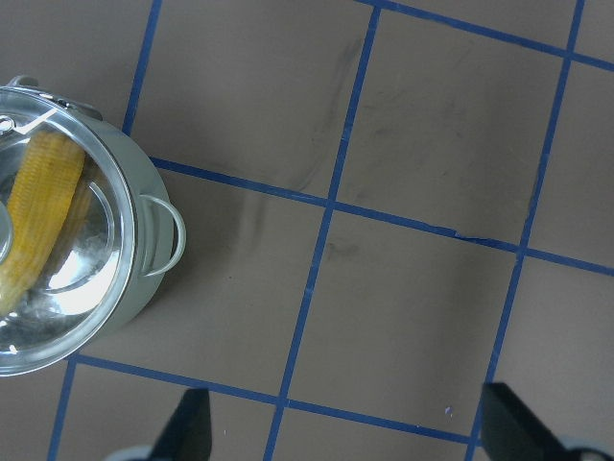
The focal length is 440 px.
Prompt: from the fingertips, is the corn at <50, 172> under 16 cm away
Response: Nope

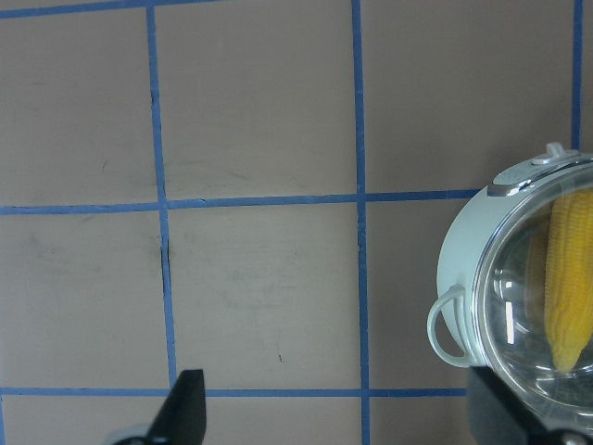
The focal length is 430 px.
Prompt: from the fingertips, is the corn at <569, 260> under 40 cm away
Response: Yep

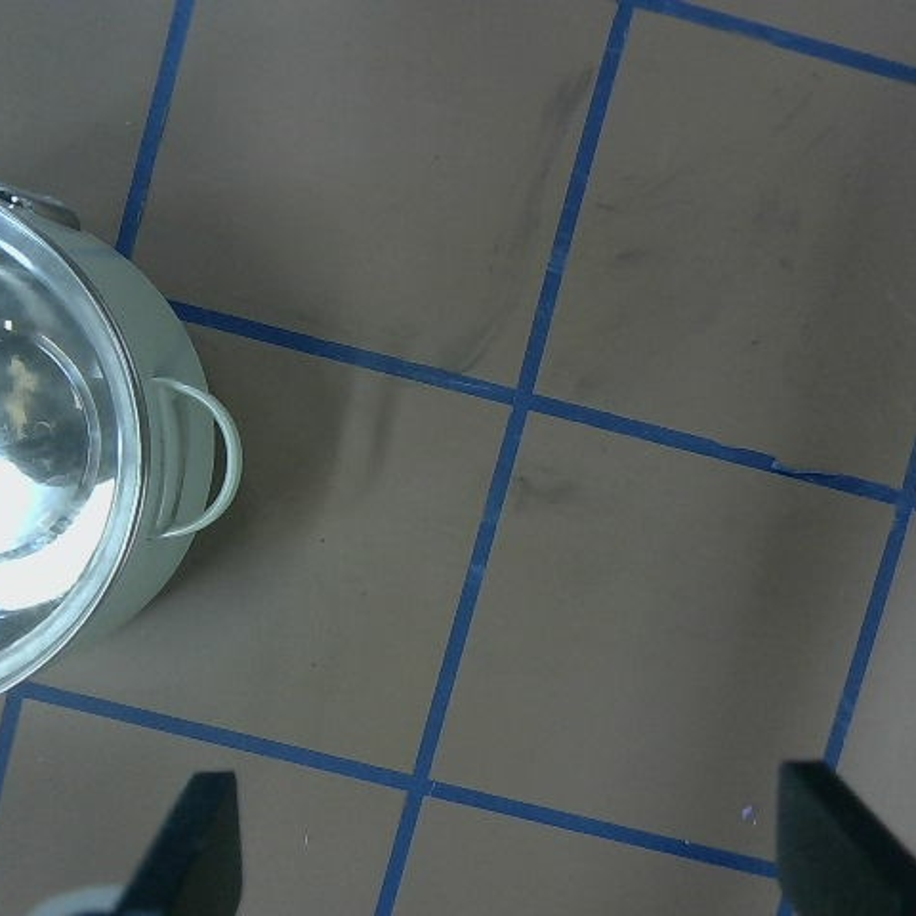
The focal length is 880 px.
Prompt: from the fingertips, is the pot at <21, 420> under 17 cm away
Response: Nope

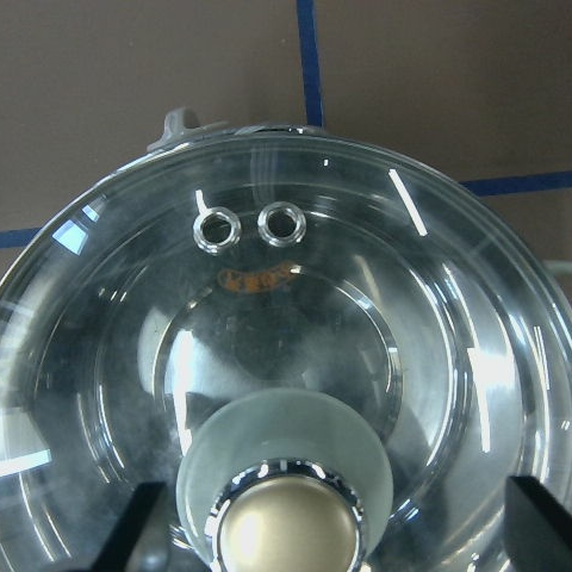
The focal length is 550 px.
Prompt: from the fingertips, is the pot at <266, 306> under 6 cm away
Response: Nope

